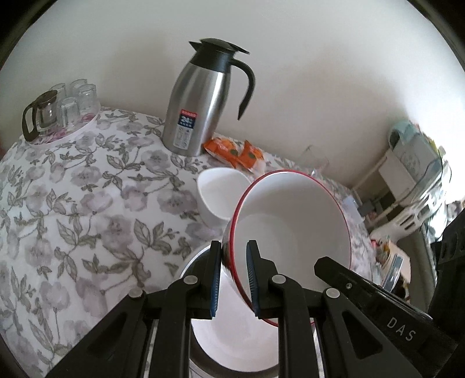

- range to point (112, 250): 22.5 cm.
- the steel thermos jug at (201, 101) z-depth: 31.6 cm.
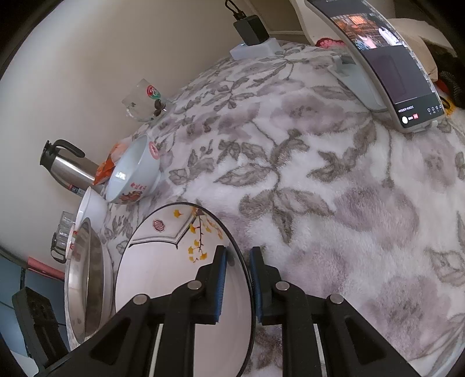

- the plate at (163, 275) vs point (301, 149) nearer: Point (301, 149).
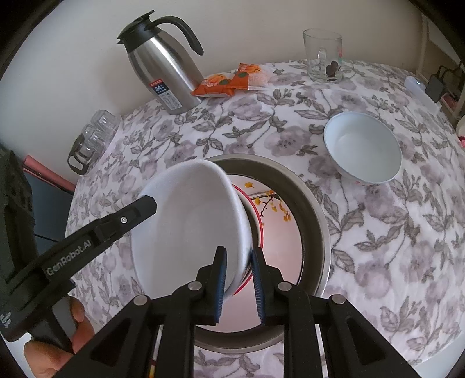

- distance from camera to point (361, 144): 20.1 cm.
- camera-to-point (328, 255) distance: 14.6 cm.
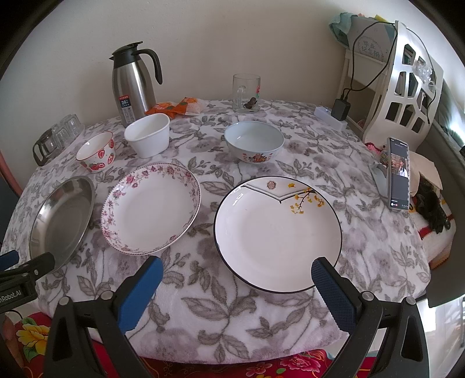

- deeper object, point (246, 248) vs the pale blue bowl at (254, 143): The pale blue bowl at (254, 143).
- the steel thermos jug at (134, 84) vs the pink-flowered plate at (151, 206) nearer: The pink-flowered plate.
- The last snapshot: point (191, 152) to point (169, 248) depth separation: 12.7 cm.
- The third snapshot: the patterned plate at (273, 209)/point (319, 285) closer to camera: Point (319, 285).
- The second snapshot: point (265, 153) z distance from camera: 16.0 cm.
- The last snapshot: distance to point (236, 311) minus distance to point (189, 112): -26.0 cm.
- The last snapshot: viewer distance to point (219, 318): 18.6 cm.
